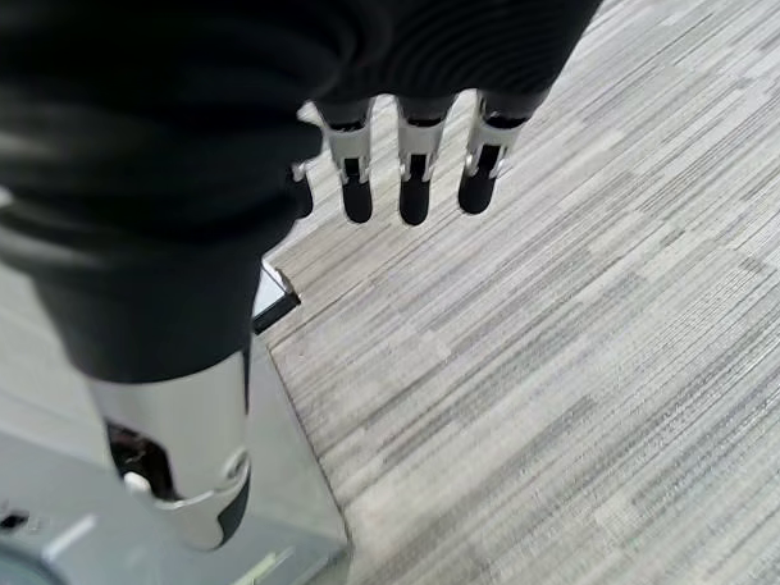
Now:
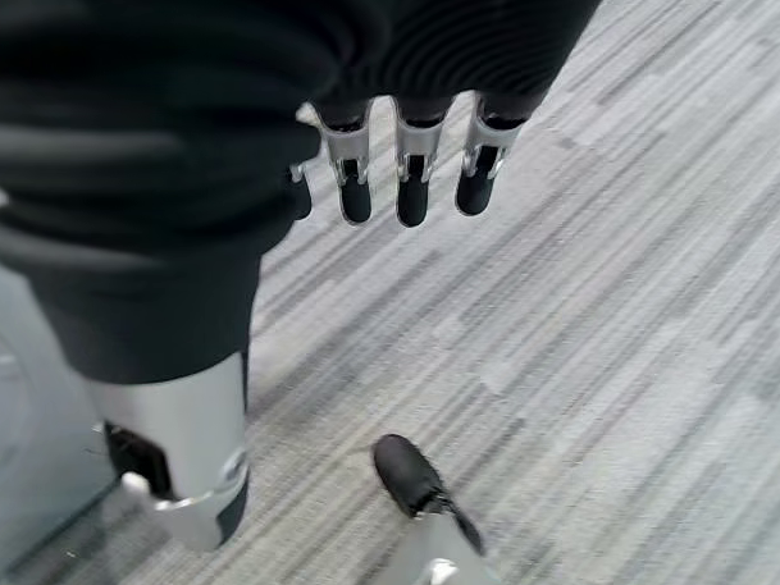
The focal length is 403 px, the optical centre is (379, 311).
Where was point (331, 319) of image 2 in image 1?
[458, 479]
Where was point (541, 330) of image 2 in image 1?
[761, 535]
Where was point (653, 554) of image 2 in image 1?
out of view
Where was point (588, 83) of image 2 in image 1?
[772, 190]
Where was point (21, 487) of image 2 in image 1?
out of view
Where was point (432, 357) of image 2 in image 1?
[597, 557]
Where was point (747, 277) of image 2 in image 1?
out of view
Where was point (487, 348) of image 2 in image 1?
[679, 554]
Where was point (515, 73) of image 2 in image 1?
on the gripper
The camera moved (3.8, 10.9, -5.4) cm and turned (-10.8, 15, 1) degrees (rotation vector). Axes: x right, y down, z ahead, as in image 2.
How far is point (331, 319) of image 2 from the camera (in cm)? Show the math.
Match in image 1: (458, 479)
Lens distortion: small
Without the rotation = (458, 479) rotated by (10.8, -15, -1) degrees = (352, 393)
Shift in y = 393 - 319 = 74 px
Pixels from centre = 393 - 311 = 82 px
Depth = (focal length * move down - pixels from centre * move ahead) / shift = (403 * 10.9 - 82 * (-5.4)) / 74 = (4392.7 - (-442.8)) / 74 = 4835.5 / 74 = 65.3 cm
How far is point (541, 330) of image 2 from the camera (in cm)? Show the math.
Match in image 1: (761, 535)
Lens distortion: small
Without the rotation = (761, 535) rotated by (10.8, -15, -1) degrees = (582, 412)
Shift in y = 412 - 330 = 82 px
Pixels from centre = 412 - 311 = 101 px
Depth = (focal length * move down - pixels from centre * move ahead) / shift = (403 * 10.9 - 101 * (-5.4)) / 82 = (4392.7 - (-545.4)) / 82 = 4938.1 / 82 = 60.2 cm
